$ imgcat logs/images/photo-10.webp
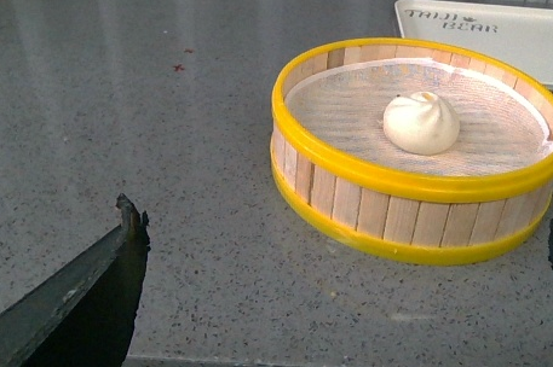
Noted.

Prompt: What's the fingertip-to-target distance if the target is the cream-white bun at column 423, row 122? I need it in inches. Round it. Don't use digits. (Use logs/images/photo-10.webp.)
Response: ten inches

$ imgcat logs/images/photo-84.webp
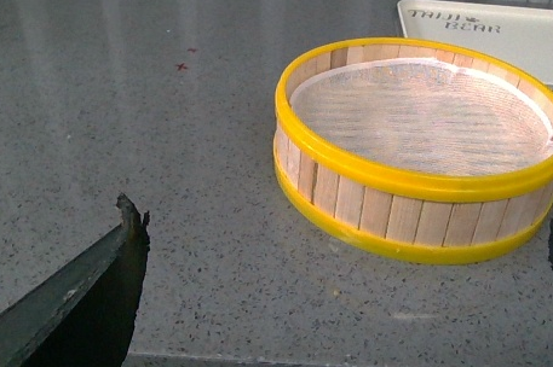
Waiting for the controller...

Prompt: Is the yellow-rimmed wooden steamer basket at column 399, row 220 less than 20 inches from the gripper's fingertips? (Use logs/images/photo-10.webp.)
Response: yes

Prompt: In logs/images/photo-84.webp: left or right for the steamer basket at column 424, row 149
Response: right

